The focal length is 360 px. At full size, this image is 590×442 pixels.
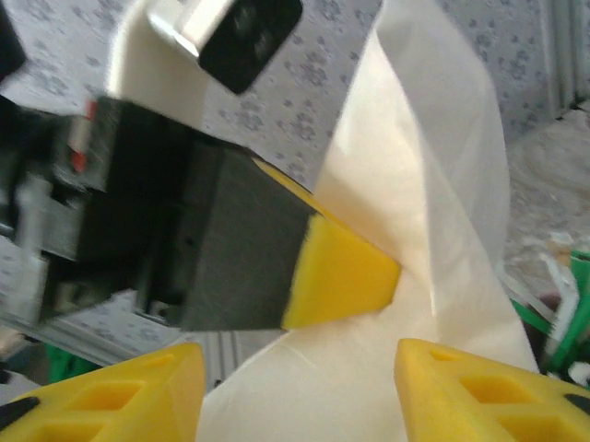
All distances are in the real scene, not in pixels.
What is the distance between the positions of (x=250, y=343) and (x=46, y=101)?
1.593 feet

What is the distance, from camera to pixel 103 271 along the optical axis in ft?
0.361

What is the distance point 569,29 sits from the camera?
54.4 cm

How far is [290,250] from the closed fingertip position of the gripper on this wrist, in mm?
29

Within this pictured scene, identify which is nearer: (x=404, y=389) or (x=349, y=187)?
(x=404, y=389)

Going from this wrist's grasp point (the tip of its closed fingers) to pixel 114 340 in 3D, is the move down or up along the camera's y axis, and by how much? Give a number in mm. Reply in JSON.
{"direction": "down", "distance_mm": 220}

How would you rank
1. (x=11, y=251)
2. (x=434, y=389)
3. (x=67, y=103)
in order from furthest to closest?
(x=11, y=251) > (x=67, y=103) > (x=434, y=389)

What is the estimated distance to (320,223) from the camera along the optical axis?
0.102 meters

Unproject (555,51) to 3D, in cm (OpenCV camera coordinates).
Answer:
(41.7, -27.5, 57.4)

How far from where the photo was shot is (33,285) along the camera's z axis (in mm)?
93

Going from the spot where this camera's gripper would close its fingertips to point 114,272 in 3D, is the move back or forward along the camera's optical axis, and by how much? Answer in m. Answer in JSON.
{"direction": "forward", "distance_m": 0.021}

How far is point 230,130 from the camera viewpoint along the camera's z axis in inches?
21.35

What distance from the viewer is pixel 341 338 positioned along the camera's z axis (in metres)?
0.125

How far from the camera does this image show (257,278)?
106 millimetres

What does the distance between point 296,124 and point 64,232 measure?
0.498 meters

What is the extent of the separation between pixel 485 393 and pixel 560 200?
0.556 meters

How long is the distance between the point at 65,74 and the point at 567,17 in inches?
27.95

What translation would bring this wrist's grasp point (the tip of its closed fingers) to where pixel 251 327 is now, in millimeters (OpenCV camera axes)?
(-15, -4, 14)

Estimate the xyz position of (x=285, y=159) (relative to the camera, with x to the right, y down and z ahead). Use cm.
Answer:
(-1.8, -10.2, 59.4)

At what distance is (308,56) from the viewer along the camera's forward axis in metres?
0.504

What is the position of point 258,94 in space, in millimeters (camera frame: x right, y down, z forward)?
(-55, -184, 520)

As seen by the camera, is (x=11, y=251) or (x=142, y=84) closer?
(x=142, y=84)

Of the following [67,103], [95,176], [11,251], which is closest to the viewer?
[95,176]

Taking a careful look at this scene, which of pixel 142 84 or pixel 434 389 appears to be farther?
pixel 142 84

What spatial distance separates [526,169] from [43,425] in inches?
26.13

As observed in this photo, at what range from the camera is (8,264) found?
57.0 centimetres
